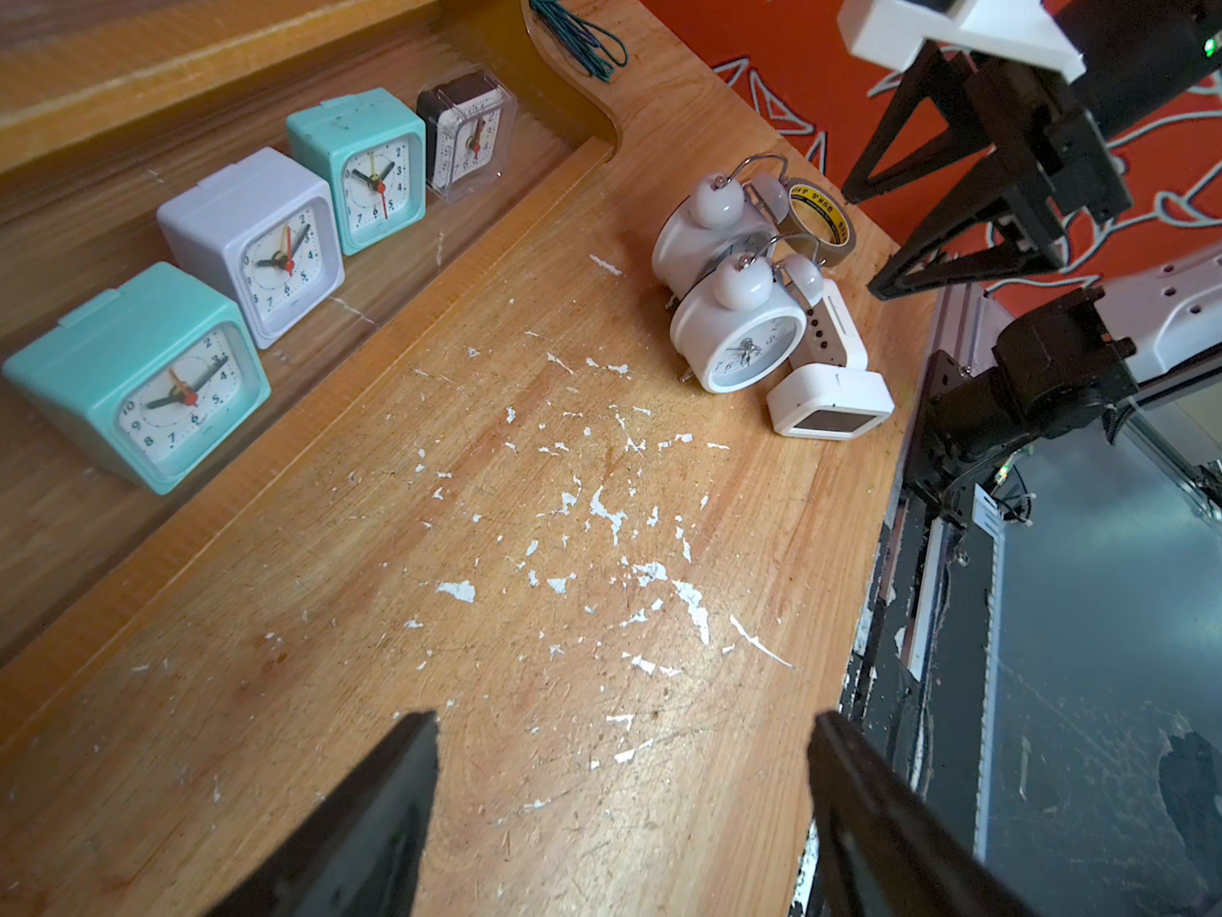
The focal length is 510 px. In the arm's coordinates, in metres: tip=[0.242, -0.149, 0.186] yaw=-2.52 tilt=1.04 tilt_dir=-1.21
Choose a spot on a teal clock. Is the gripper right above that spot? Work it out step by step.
Teal clock: at (143, 377)
Where the gripper would land: (465, 746)
Gap right in the picture ≈ -0.133 m
Gap up in the picture ≈ 0.100 m
Picture right, in the arm's axes = (cos(yaw), sin(yaw)) = (cos(-2.52), sin(-2.52)) = (-0.813, -0.582)
Picture up, in the arm's axes = (-sin(yaw), cos(yaw)) = (0.582, -0.813)
Move = gap right × picture right + gap up × picture up = -0.133 × (-0.813, -0.582) + 0.100 × (0.582, -0.813) = (0.166, -0.004) m
Target = tip + move = (0.242, -0.149) + (0.166, -0.004) = (0.408, -0.153) m
Length of the move = √(0.166² + (-0.004)²) = 0.166 m
Lined up (within 0.02 m)? 0.166 ≥ 0.02, so no
